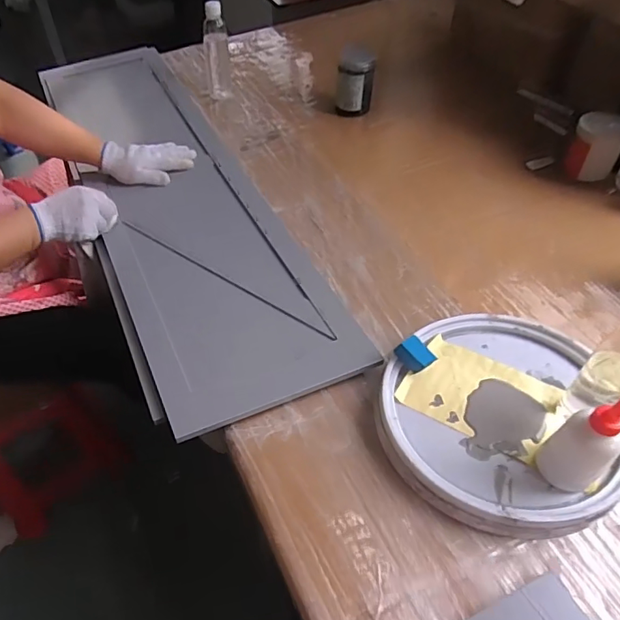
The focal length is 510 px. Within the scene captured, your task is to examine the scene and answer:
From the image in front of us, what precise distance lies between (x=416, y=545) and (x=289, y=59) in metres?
1.49

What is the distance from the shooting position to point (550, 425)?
0.65 metres

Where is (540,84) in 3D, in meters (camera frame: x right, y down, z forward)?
(0.499, -0.487, 1.283)

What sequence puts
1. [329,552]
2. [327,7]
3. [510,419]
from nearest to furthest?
[329,552], [510,419], [327,7]

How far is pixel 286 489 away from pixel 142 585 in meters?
1.00

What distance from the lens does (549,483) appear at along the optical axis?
60.1cm

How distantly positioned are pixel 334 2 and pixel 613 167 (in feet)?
3.70

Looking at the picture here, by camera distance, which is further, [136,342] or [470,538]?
[136,342]

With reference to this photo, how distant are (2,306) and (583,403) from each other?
894 millimetres

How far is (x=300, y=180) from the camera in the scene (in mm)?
1073

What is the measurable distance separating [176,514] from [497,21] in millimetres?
1495

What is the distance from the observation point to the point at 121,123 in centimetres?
117.9

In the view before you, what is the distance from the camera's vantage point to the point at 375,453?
0.63 meters

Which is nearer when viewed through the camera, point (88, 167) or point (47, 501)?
point (88, 167)

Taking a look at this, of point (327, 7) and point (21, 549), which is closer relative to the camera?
point (21, 549)

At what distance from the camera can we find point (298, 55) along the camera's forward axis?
65.80 inches

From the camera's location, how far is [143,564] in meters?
1.34

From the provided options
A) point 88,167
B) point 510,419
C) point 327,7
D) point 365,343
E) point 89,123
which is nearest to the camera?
point 510,419

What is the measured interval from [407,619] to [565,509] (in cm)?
20.9

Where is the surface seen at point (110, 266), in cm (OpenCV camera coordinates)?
(-34.5, -7.3, 86.0)

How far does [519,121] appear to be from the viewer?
129.9cm

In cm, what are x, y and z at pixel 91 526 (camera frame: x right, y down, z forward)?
(-62.4, 61.7, 132.5)

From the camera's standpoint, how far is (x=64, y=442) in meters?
1.27
